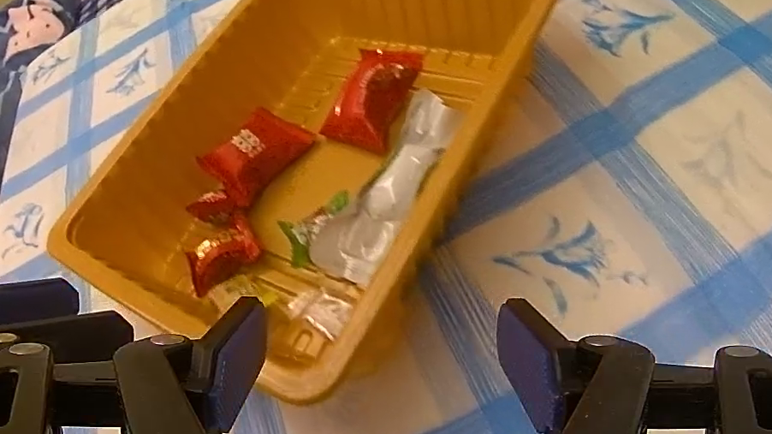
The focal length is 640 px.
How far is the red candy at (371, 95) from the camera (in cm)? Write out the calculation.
Actual size ~ 6.1 cm
Edge pixels: (351, 144), (391, 51)
Apparent size = sqrt((391 - 351)**2 + (144 - 51)**2) = 101 px
Depth = focal length * actual size / apparent size = 640 * 6.1 / 101 = 38.7 cm
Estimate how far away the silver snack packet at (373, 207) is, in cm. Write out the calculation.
Actual size ~ 10.9 cm
Edge pixels: (331, 275), (442, 101)
Apparent size = sqrt((442 - 331)**2 + (275 - 101)**2) = 206 px
Depth = focal length * actual size / apparent size = 640 * 10.9 / 206 = 33.9 cm
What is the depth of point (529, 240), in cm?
30.3
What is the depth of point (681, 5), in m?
0.36
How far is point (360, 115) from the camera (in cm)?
36.2
